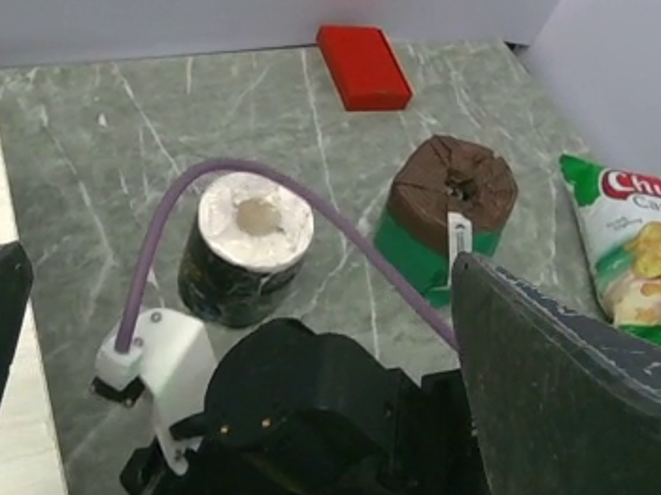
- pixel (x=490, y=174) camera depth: 0.711 m
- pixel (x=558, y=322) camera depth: 0.107 m
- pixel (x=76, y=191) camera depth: 0.695 m
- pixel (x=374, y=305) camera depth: 0.728 m
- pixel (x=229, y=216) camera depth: 0.603 m
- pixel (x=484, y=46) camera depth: 1.048 m
